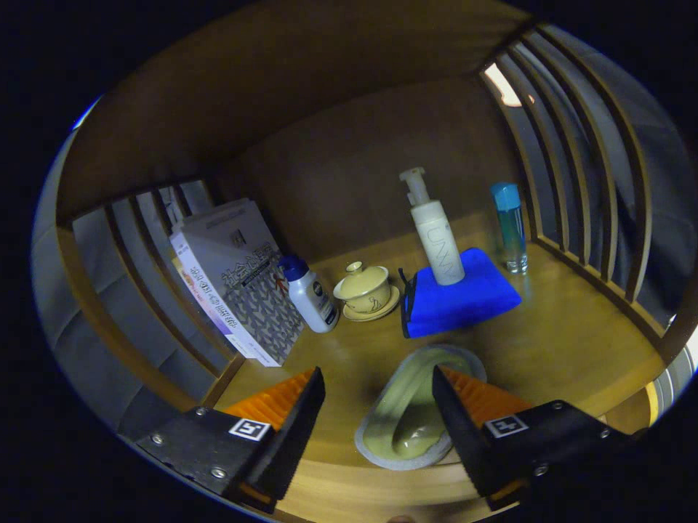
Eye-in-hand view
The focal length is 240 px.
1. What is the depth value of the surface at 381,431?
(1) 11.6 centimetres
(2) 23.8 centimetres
1
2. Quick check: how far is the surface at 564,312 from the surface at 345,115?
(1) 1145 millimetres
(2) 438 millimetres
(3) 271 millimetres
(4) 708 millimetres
2
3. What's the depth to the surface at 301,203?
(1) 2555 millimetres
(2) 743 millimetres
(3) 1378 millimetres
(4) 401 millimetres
4
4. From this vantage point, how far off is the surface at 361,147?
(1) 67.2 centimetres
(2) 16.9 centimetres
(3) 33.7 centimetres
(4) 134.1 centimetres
3
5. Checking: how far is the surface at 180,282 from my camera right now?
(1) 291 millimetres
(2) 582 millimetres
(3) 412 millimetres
1
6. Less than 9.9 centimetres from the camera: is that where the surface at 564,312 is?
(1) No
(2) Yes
1
